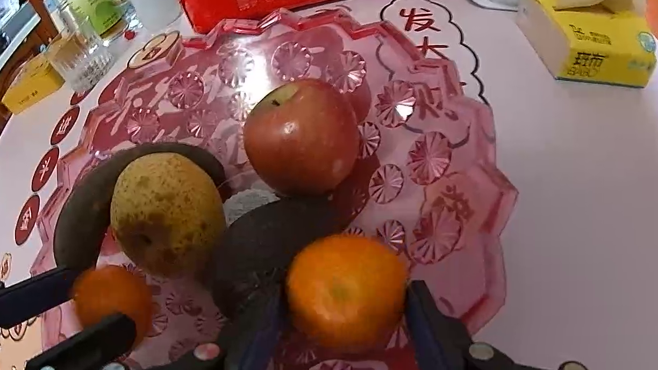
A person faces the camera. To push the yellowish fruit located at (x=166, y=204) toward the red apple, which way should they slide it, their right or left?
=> Left.
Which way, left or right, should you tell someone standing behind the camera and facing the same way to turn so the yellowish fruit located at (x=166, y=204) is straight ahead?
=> Left.
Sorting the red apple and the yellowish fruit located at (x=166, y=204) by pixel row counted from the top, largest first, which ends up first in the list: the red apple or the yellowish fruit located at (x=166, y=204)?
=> The yellowish fruit.
